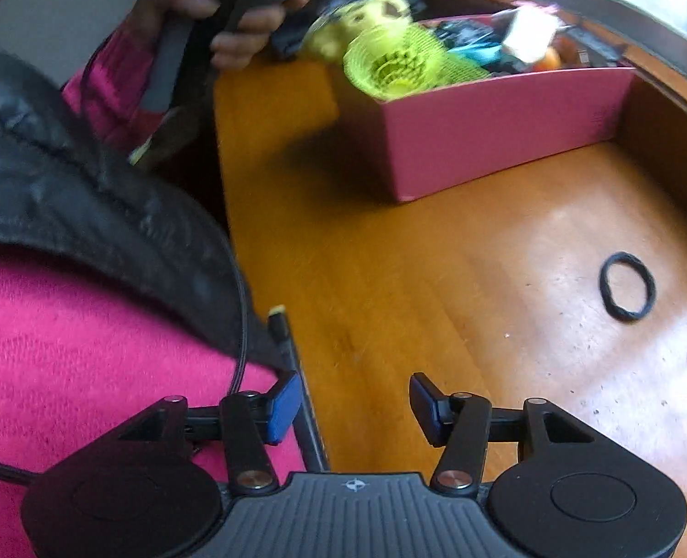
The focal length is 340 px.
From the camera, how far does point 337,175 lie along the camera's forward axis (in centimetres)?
31.9

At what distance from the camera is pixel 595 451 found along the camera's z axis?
5.2cm

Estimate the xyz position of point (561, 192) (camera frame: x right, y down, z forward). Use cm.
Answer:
(19.1, -7.9, 24.9)

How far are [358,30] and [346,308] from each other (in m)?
0.21

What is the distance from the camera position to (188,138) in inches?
43.88

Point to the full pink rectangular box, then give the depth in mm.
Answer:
(504,126), 228 mm

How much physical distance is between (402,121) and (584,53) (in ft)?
0.68

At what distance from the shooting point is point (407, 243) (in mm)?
259

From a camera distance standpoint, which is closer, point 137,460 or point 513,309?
point 137,460

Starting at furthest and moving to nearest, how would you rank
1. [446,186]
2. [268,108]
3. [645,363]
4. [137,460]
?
1. [268,108]
2. [446,186]
3. [645,363]
4. [137,460]

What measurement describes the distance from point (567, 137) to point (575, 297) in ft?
0.54

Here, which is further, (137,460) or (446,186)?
(446,186)

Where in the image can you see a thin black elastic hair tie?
[627,286]

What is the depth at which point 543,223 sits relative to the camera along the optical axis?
239 millimetres

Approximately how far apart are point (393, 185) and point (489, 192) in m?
0.09

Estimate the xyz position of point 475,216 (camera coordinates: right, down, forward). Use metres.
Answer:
(0.106, -0.052, 0.257)

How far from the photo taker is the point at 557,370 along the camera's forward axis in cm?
18.3

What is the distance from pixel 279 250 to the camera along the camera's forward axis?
28.8cm

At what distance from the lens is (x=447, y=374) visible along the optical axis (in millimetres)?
203
